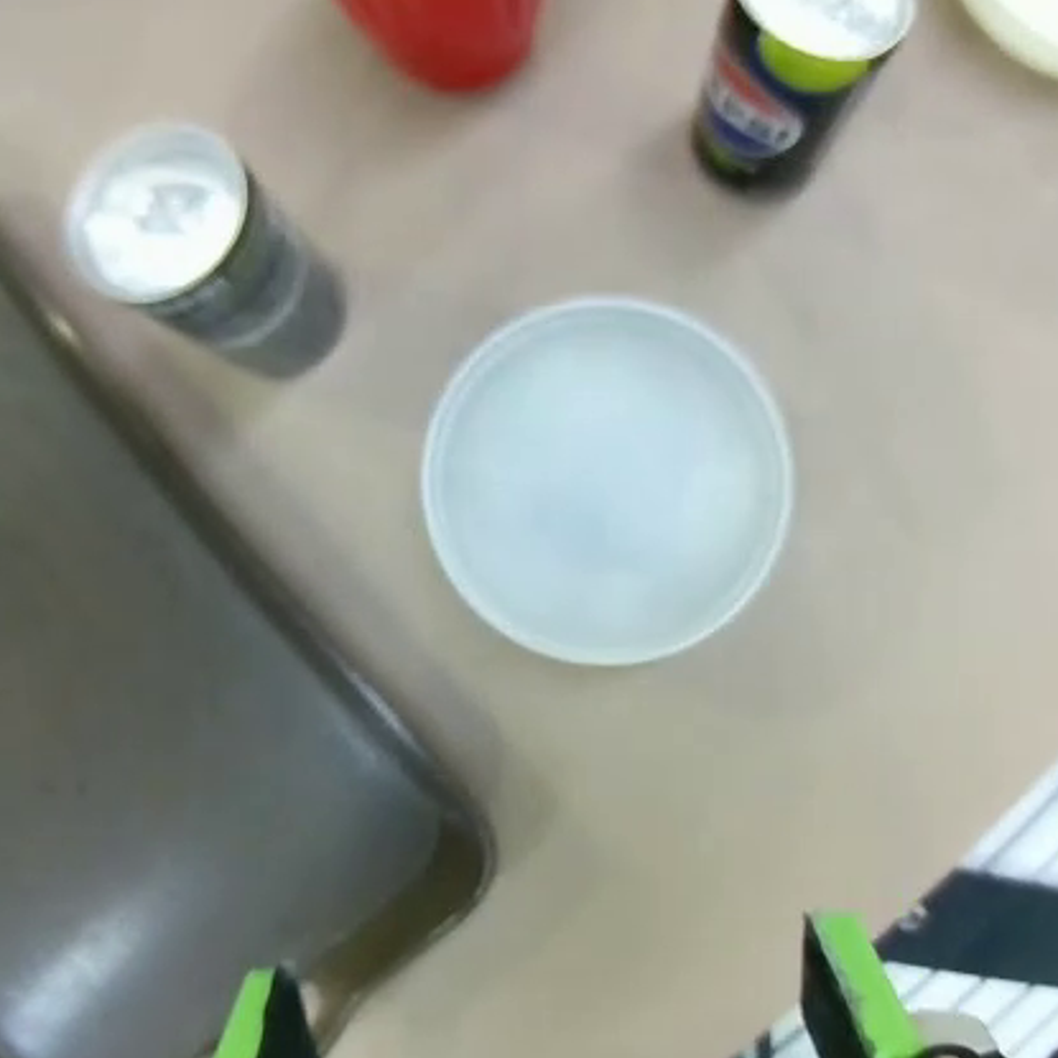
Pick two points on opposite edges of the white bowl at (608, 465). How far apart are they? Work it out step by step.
Actual size ≈ 12.0 cm
Edge pixels: (606, 299), (606, 664)
Apparent size = 664 - 299 = 365 px
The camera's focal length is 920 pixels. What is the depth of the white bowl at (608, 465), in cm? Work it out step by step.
Distance from the camera = focal length * actual size / apparent size = 920 * 12.0 / 365 = 30.2 cm
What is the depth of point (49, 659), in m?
0.324
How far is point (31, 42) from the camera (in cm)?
30.5
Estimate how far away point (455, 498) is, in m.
0.294
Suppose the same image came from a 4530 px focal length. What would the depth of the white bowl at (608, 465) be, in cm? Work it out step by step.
Distance from the camera = focal length * actual size / apparent size = 4530 * 12.0 / 365 = 148.9 cm
